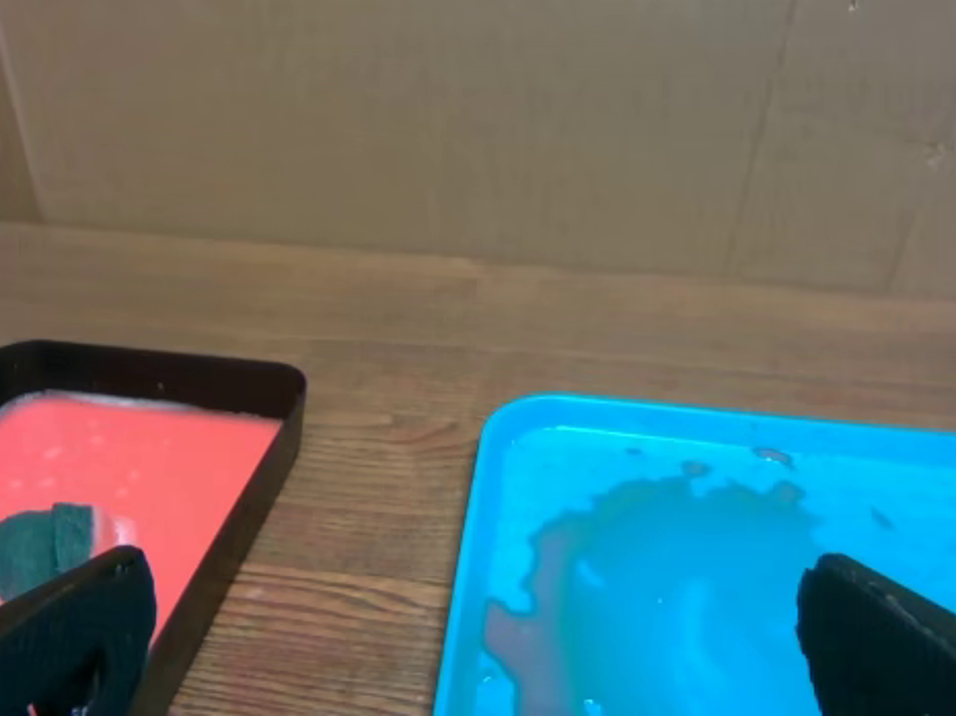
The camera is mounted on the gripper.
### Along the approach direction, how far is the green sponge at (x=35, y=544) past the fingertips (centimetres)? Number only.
13.2

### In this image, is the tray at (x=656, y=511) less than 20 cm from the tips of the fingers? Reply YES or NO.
NO

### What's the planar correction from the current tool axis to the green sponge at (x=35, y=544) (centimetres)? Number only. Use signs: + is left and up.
(+17.8, -11.5)

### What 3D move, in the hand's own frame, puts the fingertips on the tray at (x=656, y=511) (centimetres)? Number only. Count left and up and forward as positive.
(-9.1, -15.3, +20.0)

